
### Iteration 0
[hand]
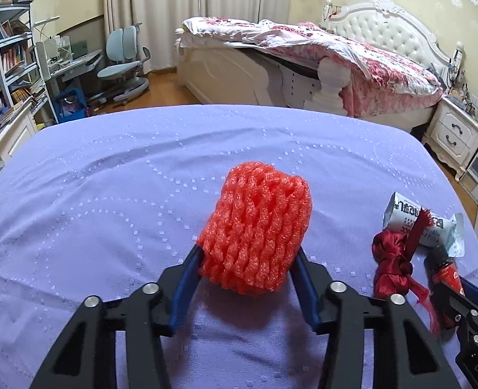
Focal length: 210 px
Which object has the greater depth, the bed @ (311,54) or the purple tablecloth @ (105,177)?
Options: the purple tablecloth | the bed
the bed
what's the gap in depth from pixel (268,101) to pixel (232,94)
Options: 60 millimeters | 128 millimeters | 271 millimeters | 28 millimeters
271 millimeters
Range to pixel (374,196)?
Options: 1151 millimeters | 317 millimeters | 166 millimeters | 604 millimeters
166 millimeters
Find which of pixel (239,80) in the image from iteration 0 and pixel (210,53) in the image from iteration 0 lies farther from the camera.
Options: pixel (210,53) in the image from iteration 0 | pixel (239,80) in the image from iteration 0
pixel (210,53) in the image from iteration 0

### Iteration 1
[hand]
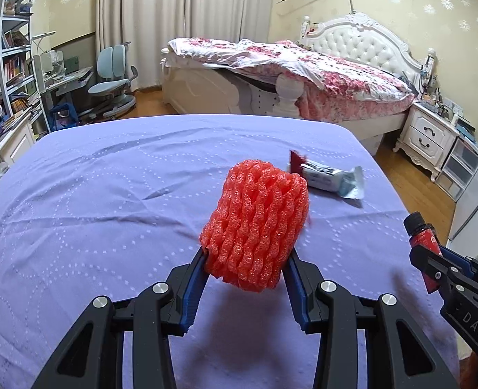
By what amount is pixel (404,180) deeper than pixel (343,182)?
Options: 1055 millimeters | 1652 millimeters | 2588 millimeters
1055 millimeters
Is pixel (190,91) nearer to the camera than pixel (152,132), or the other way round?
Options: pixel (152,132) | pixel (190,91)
pixel (152,132)
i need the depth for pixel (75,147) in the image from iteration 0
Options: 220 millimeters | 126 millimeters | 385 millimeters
220 millimeters

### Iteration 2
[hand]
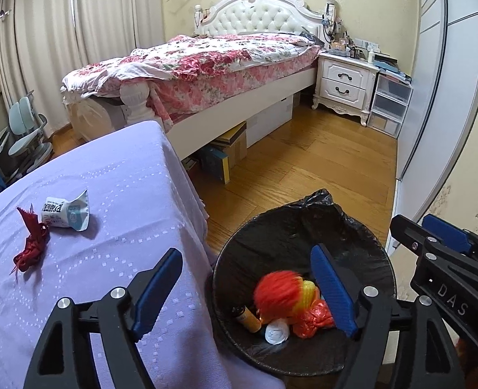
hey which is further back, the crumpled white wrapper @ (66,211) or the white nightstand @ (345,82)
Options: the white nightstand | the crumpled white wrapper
the white nightstand
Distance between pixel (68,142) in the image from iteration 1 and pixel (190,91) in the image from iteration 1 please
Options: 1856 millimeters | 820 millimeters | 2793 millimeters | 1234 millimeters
1234 millimeters
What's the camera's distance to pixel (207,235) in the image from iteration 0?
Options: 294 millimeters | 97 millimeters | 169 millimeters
97 millimeters
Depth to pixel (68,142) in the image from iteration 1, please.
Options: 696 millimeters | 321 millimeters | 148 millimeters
321 millimeters
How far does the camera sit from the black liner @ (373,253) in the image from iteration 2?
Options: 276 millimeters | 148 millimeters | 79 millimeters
276 millimeters
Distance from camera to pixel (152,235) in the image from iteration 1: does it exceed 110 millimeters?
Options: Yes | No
Yes
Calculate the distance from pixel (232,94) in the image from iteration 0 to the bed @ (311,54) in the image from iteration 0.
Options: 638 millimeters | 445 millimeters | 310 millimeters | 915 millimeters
638 millimeters
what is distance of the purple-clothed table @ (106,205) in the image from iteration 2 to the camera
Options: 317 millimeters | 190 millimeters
190 millimeters
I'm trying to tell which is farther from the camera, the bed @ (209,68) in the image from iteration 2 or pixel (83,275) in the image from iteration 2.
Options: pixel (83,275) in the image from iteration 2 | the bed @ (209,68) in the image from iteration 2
the bed @ (209,68) in the image from iteration 2
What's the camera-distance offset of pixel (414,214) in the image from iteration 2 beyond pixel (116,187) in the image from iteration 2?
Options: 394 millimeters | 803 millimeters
394 millimeters
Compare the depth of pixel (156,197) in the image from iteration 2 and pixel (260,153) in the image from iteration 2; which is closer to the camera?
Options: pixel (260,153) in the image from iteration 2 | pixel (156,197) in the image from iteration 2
pixel (156,197) in the image from iteration 2
